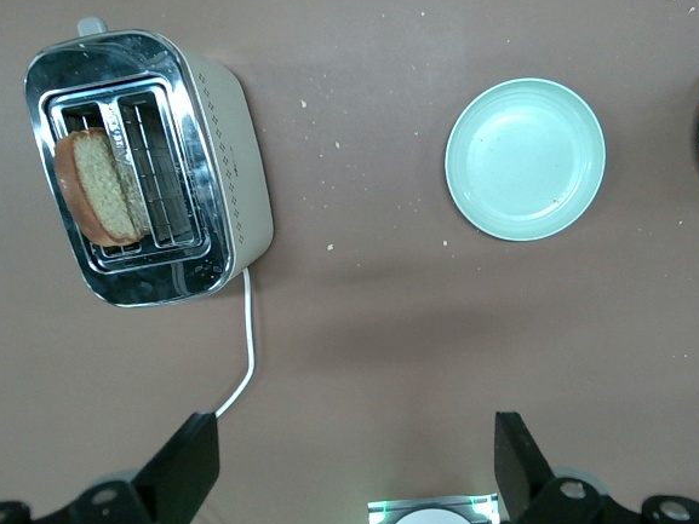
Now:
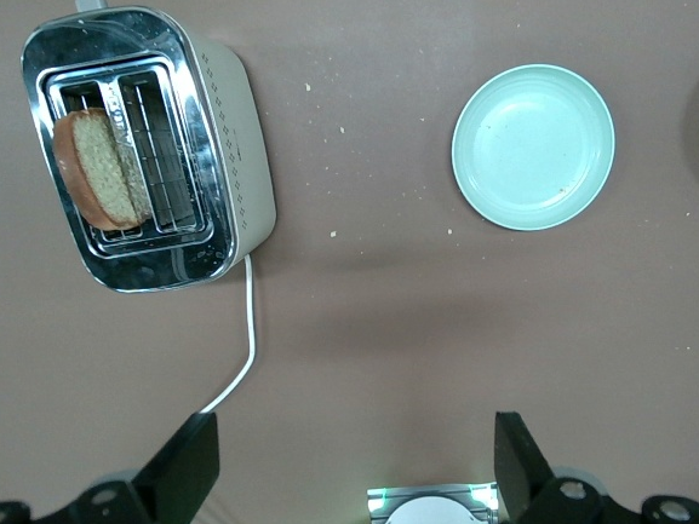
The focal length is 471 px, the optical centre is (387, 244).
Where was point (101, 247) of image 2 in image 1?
[101, 263]
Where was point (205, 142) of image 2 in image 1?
[202, 159]
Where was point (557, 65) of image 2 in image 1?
[547, 79]
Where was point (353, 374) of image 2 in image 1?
[351, 386]
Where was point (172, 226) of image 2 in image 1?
[171, 242]
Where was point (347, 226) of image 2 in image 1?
[343, 239]
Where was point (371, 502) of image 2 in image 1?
[372, 516]
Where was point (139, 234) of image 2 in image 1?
[138, 249]
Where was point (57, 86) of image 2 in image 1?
[59, 107]
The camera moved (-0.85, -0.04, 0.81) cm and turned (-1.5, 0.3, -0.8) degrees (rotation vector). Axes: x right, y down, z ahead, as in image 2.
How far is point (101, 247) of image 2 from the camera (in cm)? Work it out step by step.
In image 1: (101, 263)
Lens distortion: small
Corrected for the turn = (101, 263) rotated by (1.5, -0.3, 0.8) degrees = (98, 247)
Shift in x = 98 − 101 = -3 px, too small to triangulate
Depth ≈ 43.0 cm
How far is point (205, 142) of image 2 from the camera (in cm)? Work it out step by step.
In image 1: (202, 159)
Lens distortion: small
Corrected for the turn = (202, 159) rotated by (1.5, -0.3, 0.8) degrees = (199, 143)
Shift in x = 199 − 205 = -6 px, too small to triangulate
Depth ≈ 40.9 cm
